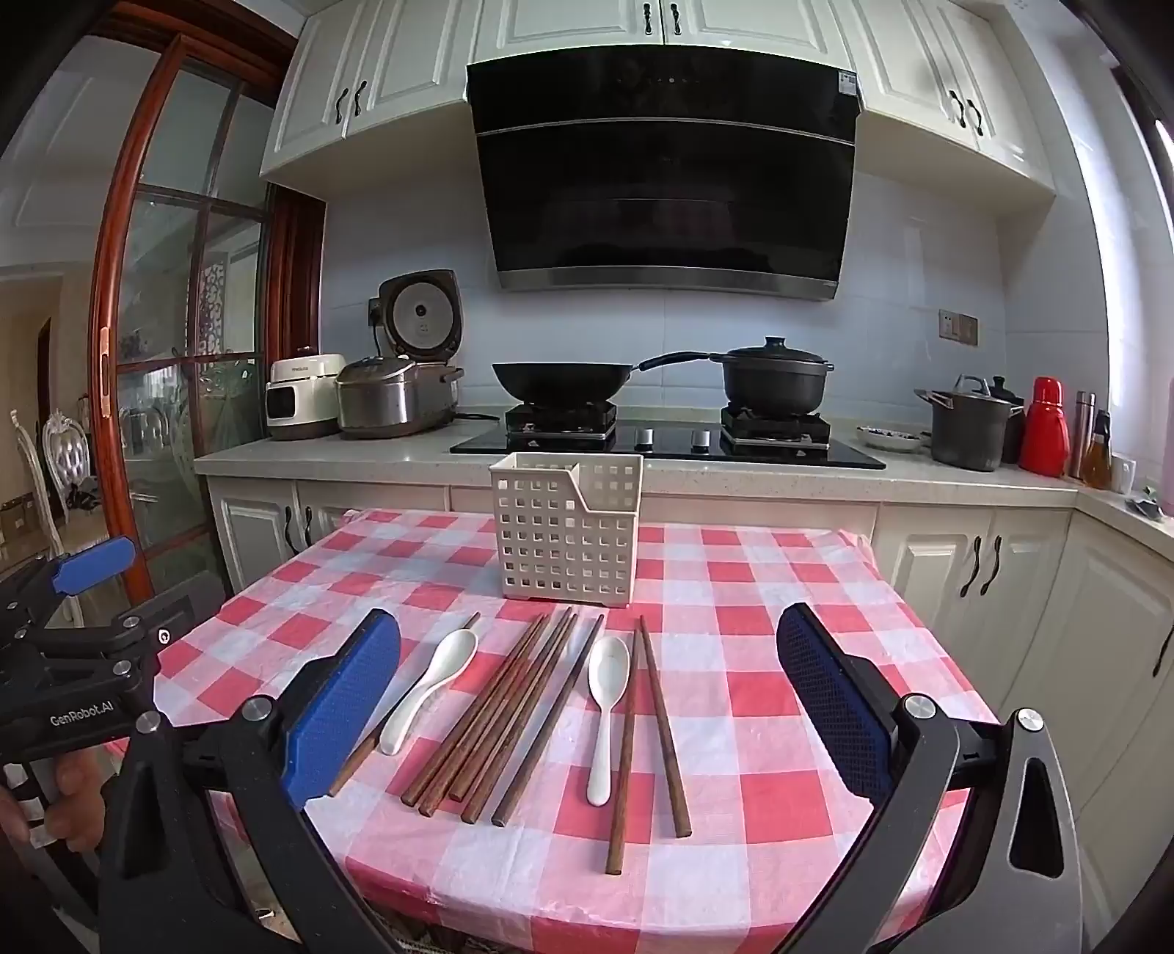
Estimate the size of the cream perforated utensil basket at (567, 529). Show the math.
True size ≈ 16.3 cm
Opposite edges: (564, 600), (568, 454)
Size in pixels = √((568 − 564)² + (600 − 454)²) = 146 px
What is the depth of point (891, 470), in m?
0.689
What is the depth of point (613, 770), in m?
0.257
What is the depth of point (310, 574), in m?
0.514
